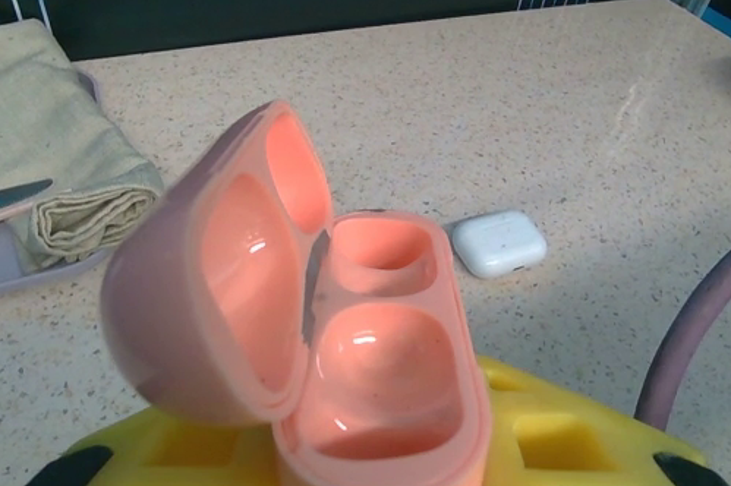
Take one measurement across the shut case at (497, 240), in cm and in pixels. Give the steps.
True span ≈ 4.2 cm
Opposite edges: (488, 214), (508, 272)
Span in pixels = √((508 − 488)² + (272 − 214)²) = 61 px
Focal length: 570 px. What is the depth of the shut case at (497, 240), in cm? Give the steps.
Depth = focal length × true span / span in pixels = 570 × 4.2 / 61 = 39.2 cm
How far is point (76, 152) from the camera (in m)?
0.382
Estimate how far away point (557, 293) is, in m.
0.371
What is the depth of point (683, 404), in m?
0.321
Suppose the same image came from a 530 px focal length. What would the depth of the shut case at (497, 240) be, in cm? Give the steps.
Depth = focal length × true span / span in pixels = 530 × 4.2 / 61 = 36.5 cm
